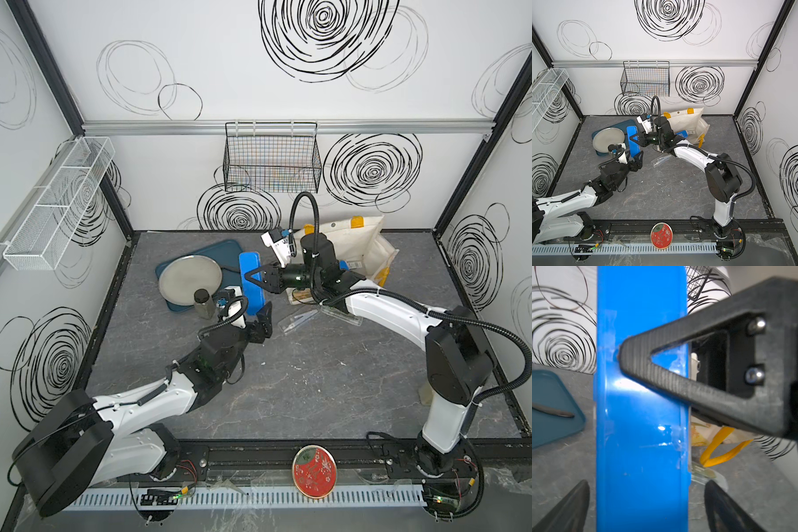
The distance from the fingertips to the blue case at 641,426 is 4.3 centimetres.
